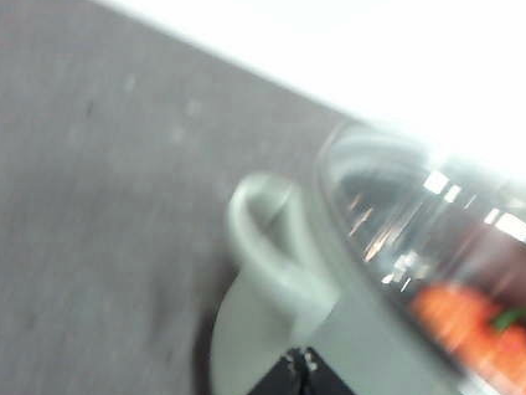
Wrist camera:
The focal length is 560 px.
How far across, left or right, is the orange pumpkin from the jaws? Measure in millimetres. For the orange pumpkin: 93mm to the right.
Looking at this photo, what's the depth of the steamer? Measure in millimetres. The depth is 221mm.
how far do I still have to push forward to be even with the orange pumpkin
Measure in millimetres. Estimated 147mm.
